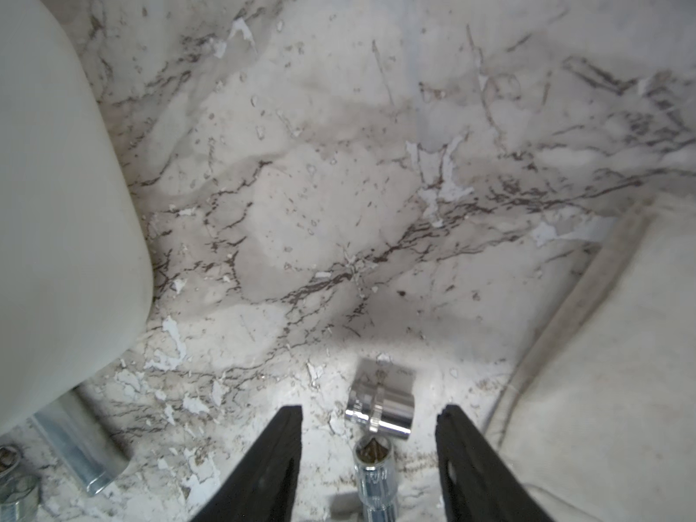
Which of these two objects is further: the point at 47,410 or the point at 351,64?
the point at 47,410

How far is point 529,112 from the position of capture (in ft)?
0.309

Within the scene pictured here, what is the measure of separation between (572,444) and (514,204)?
0.286ft

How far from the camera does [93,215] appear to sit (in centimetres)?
9.9

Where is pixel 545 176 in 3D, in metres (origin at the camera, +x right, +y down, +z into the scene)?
(0.068, -0.027, 0.097)

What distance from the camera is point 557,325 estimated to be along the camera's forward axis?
4.04 inches

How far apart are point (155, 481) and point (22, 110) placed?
0.160 m

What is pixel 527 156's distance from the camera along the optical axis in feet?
0.317

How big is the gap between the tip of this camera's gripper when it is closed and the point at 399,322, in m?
0.037

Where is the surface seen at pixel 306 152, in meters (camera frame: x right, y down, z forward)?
(-0.015, -0.038, 0.110)

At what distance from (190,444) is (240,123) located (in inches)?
5.51

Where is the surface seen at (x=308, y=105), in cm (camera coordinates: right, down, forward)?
(-1.4, -5.2, 10.7)

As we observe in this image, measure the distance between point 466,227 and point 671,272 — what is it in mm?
60

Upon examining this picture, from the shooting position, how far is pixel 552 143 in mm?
95

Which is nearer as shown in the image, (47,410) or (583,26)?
(583,26)

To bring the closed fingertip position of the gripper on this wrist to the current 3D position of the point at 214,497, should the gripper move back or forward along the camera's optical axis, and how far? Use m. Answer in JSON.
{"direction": "back", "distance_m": 0.034}

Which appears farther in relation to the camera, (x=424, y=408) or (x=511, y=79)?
(x=424, y=408)

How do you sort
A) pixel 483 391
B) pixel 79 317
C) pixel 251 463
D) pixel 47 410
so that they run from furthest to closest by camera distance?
pixel 47 410, pixel 483 391, pixel 79 317, pixel 251 463

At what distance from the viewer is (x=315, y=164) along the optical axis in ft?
0.361

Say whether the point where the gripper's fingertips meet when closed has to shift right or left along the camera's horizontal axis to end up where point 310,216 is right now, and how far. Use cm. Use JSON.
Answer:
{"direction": "left", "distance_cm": 1.9}

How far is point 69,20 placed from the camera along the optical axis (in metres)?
0.116

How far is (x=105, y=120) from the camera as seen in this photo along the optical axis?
0.397ft

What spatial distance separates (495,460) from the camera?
0.069 metres

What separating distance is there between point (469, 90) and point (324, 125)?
5.1 centimetres

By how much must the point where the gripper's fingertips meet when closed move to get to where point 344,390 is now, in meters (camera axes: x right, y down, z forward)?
(-0.006, 0.002, 0.030)

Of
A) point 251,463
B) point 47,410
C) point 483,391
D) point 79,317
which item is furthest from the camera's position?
point 47,410
